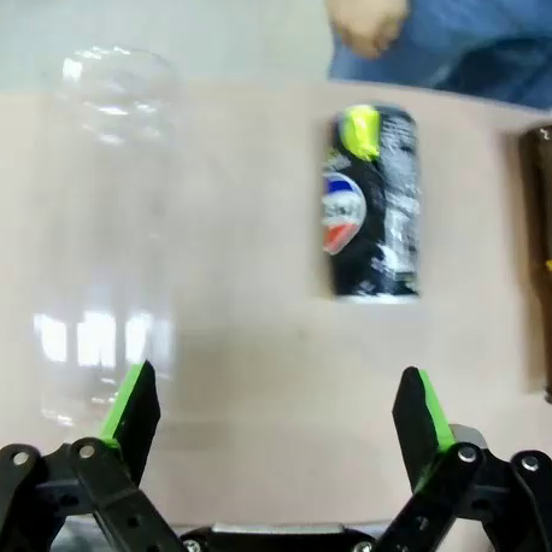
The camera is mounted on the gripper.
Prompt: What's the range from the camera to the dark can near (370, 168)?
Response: 23.0 centimetres

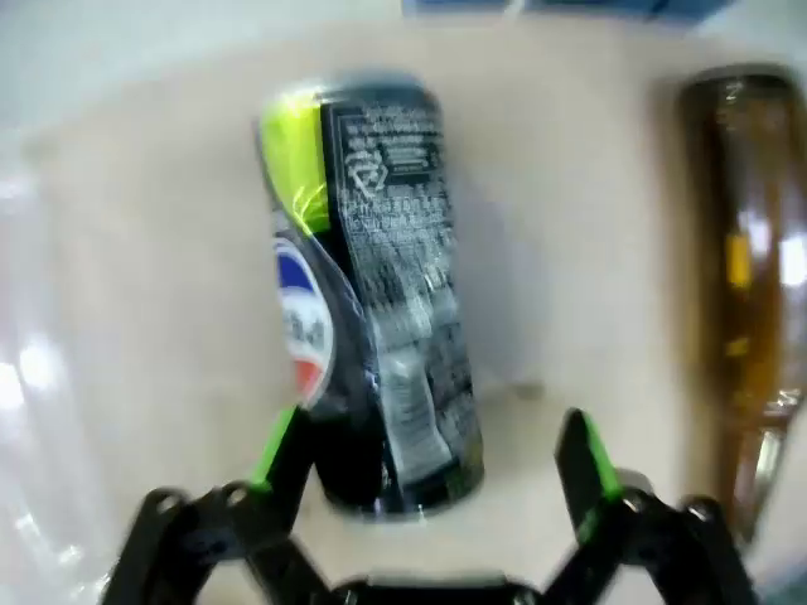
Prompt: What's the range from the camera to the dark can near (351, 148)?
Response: 9.8 centimetres

